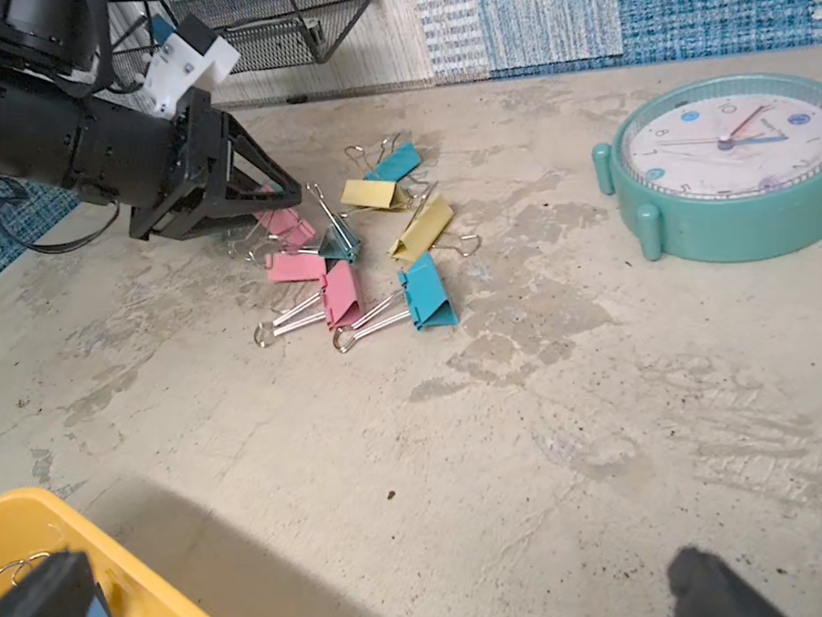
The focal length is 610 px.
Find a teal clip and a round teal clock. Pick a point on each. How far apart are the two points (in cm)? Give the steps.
Teal clip: at (428, 300), depth ≈ 37.8 cm
Round teal clock: at (725, 168), depth ≈ 34.2 cm
Gap across the image ≈ 17.8 cm
Depth gap = 37.8 - 34.2 = 3.6 cm
Total distance = √(gap across the image² + depth gap²) = √(17.8² + 3.6²) = 18.2 cm
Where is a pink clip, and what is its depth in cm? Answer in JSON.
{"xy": [337, 288], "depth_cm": 42.1}
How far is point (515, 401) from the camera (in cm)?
31.9
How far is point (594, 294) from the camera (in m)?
0.356
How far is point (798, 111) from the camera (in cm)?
35.7
